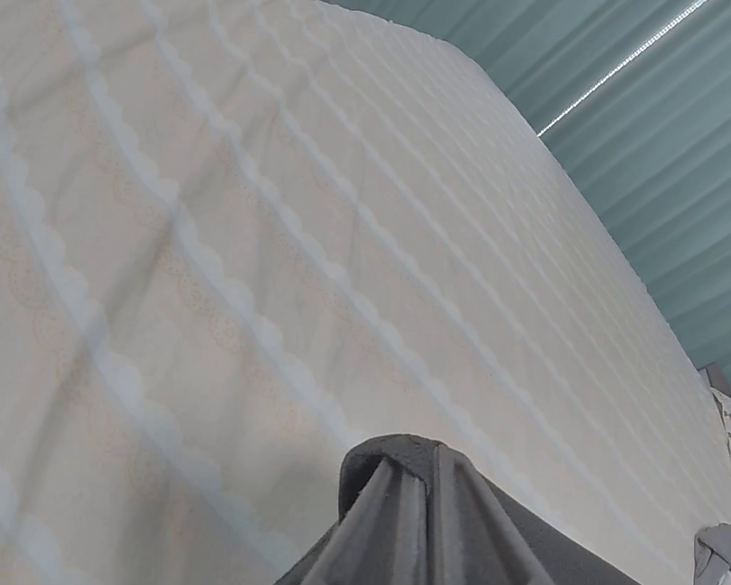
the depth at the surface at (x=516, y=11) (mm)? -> 1111mm.
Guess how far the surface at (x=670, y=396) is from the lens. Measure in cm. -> 65.2cm.
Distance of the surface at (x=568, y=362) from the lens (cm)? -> 42.4cm.
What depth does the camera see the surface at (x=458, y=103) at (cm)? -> 66.8cm.
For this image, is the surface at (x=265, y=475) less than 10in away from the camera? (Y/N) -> Y.
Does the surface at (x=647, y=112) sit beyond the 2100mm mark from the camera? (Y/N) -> N.
